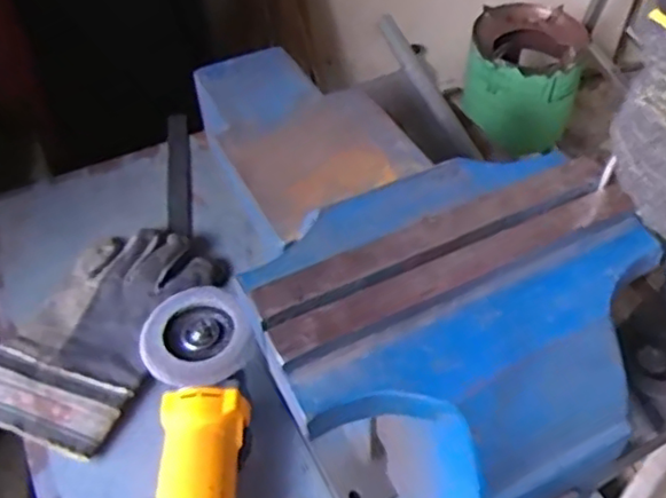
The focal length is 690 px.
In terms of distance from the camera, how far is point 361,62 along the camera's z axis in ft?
5.455

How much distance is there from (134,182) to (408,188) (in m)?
0.459

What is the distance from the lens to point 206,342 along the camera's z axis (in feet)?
1.901

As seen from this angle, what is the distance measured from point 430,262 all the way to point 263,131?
27.4 centimetres

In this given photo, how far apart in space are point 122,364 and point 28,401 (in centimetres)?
8.2

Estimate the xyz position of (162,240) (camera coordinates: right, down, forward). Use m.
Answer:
(-0.179, -0.009, 0.746)

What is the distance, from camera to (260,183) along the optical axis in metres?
0.559

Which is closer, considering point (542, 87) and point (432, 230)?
point (432, 230)

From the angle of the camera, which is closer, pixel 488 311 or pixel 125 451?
pixel 488 311

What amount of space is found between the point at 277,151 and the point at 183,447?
9.84 inches

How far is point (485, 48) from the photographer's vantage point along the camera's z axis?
1412mm

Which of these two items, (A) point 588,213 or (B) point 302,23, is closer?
(A) point 588,213

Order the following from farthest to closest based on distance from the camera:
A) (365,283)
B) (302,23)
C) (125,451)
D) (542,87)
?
(302,23) > (542,87) > (125,451) > (365,283)

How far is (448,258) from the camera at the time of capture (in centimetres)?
41.4

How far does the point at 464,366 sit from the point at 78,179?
2.003 feet

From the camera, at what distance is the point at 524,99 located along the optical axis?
1.354 m

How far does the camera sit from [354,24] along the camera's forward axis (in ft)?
5.291

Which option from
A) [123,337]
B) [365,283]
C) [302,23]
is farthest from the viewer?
[302,23]

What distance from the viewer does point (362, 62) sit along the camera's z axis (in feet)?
5.454

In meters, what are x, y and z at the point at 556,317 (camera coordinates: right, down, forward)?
(0.132, 0.041, 0.402)

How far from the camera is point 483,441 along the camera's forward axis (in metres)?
0.375

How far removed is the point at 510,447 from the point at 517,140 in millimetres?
1127

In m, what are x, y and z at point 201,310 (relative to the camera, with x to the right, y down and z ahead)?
(-0.110, 0.052, 0.597)
